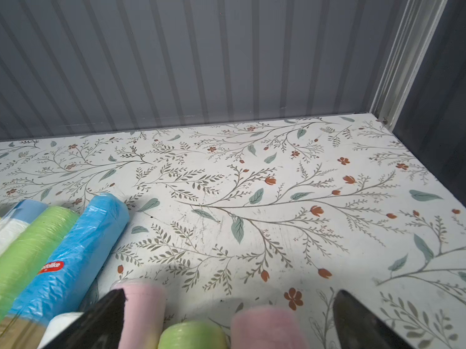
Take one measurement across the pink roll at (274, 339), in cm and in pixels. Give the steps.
Actual size ≈ 4.9 cm
Edge pixels: (231, 339), (305, 339)
Apparent size = 305 − 231 = 74 px
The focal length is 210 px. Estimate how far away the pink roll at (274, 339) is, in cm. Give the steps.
Depth = focal length × actual size ÷ apparent size = 210 × 4.9 ÷ 74 = 13.9 cm
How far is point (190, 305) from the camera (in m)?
0.19
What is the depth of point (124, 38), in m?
0.38
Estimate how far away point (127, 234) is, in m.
0.26
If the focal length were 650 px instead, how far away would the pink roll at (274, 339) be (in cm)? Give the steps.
Depth = focal length × actual size ÷ apparent size = 650 × 4.9 ÷ 74 = 43.0 cm
